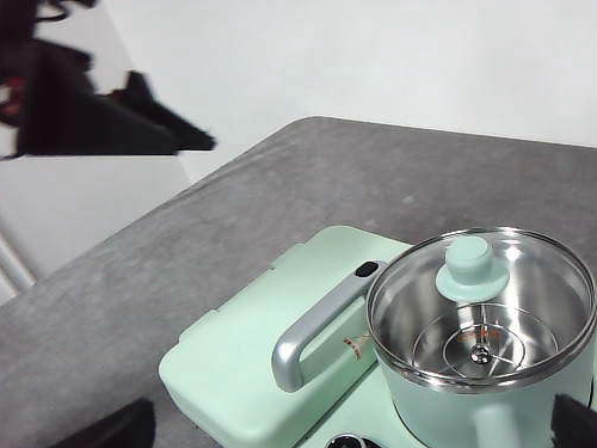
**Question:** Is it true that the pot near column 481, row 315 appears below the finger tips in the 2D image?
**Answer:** No.

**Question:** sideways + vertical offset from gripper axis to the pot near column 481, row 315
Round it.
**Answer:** It's 9 cm to the right and 9 cm down.

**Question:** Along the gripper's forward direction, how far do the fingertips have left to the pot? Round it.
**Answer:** 26 cm from the fingertips.

